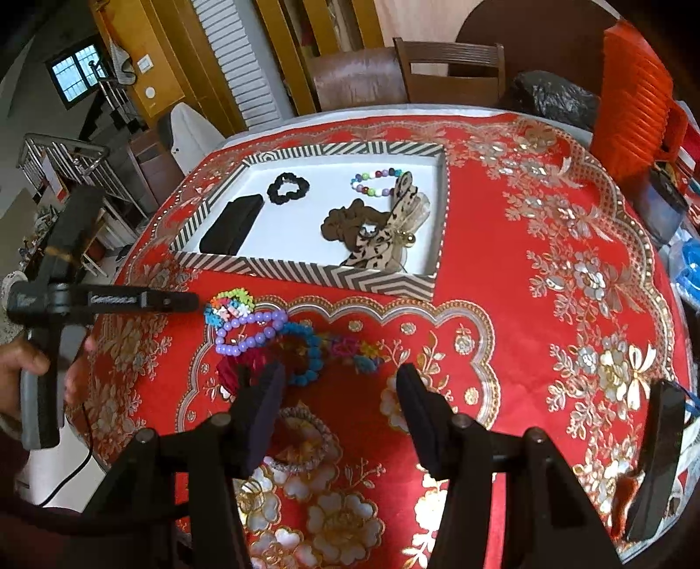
Checking: how far is the striped tray located at (x=306, y=269) from my camera right now?
Answer:
23.5cm
Checking: how far is the brown scrunchie located at (x=346, y=226) from my camera right now?
Answer:
26.6cm
Checking: how far is the red embroidered cloth located at (x=547, y=307) from my camera right now?
Answer:
19.0cm
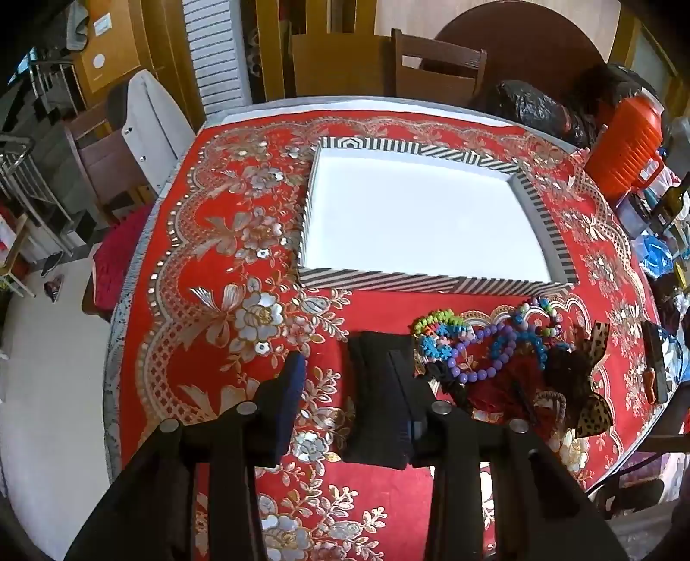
Checking: how far is the spot at pixel (x=436, y=324) from my camera right now?
Answer:
23.3cm
Checking: how far is the spot at pixel (x=256, y=375) from my camera right now?
Answer:
21.4cm
Checking: how far is the spot at pixel (x=387, y=129) from my camera right now?
Answer:
42.6cm
